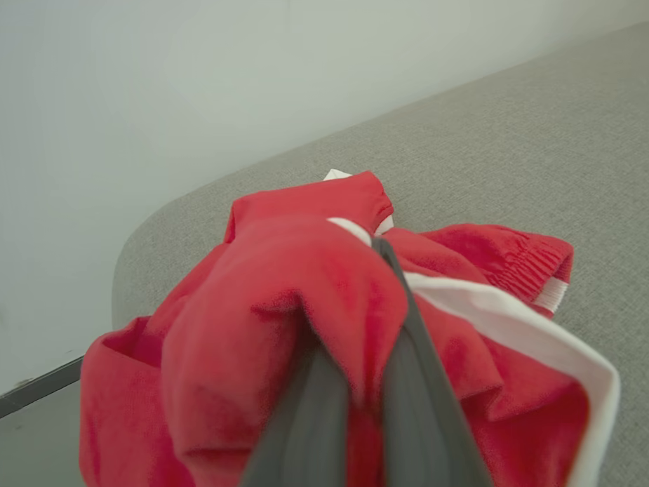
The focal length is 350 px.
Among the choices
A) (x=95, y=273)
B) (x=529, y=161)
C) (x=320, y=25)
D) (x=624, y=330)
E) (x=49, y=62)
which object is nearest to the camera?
(x=624, y=330)

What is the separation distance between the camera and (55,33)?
0.32 m

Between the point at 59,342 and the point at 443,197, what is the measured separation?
2.152 ft

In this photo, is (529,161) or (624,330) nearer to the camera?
(624,330)

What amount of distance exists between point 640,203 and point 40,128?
55.0 cm

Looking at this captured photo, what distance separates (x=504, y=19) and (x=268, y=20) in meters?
0.35

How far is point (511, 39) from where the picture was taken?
506mm

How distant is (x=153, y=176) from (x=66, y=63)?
5.94 inches

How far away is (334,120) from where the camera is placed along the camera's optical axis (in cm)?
49.9

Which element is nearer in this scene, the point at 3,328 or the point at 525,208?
the point at 525,208

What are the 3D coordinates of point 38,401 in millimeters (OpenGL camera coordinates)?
(-433, -239, -538)

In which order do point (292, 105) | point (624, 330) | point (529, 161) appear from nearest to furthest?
point (624, 330) → point (529, 161) → point (292, 105)

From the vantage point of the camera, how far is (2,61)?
323 mm

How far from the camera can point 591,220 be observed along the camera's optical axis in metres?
0.23

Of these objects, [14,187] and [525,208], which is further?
[14,187]

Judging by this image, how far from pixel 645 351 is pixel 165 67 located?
0.47m

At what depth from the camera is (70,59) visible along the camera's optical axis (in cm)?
34.2

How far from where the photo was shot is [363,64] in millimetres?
455

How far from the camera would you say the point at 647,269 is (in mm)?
195

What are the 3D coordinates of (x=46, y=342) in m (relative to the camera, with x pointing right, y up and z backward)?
(-0.452, -0.162, -0.584)

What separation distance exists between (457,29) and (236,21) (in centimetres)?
29.9

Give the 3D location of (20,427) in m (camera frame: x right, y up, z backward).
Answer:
(-0.443, -0.269, -0.515)

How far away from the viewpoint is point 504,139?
0.29m
